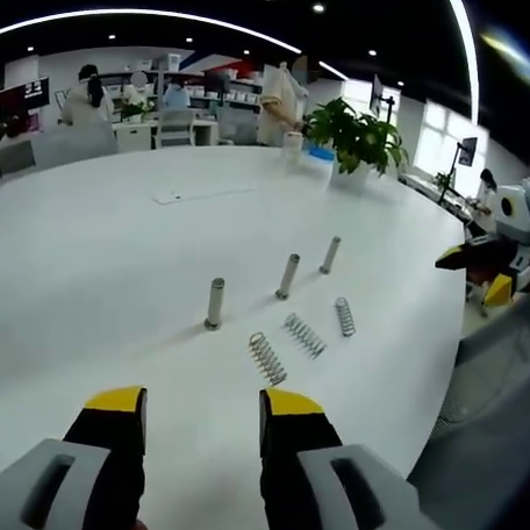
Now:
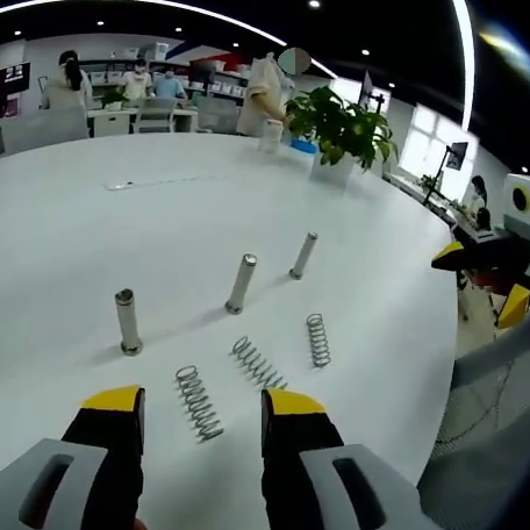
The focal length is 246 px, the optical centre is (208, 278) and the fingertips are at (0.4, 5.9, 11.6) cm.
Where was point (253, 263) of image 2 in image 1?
[297, 260]
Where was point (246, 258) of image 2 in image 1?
[293, 257]
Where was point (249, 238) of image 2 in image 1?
[286, 243]
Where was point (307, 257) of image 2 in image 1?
[333, 256]
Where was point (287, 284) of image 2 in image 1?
[318, 278]
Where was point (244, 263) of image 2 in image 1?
[291, 261]
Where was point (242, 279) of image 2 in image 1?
[289, 273]
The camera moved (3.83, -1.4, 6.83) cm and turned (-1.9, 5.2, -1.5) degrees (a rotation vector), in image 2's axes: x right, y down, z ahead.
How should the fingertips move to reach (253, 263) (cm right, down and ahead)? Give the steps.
Same point in image 1: (297, 260)
Lens distortion: too large to triangulate
Depth ≈ 18.7 cm
Right of the camera = (x - centre x) × depth / focal length = (253 - 208) × 18.7 / 246 = 3.4 cm
Down from the camera = (y - centre y) × depth / focal length = (263 - 278) × 18.7 / 246 = -1.1 cm
From the fingertips = (right, down, depth) - fingertips = (3.4, -1.1, 18.7) - (0.4, 5.9, 11.6) = (3.0, -7.0, 7.1) cm
If I closed now, would that point be between the fingertips? no
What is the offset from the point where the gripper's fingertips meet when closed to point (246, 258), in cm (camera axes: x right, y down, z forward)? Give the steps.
Same point in image 1: (293, 257)
Lens distortion: too large to triangulate
Depth ≈ 18.8 cm
Right of the camera = (x - centre x) × depth / focal length = (246 - 208) × 18.8 / 246 = 2.9 cm
Down from the camera = (y - centre y) × depth / focal length = (258 - 278) × 18.8 / 246 = -1.5 cm
From the fingertips = (right, down, depth) - fingertips = (2.9, -1.5, 18.8) - (0.4, 5.9, 11.6) = (2.5, -7.4, 7.2) cm
If I closed now, would that point be between the fingertips? no
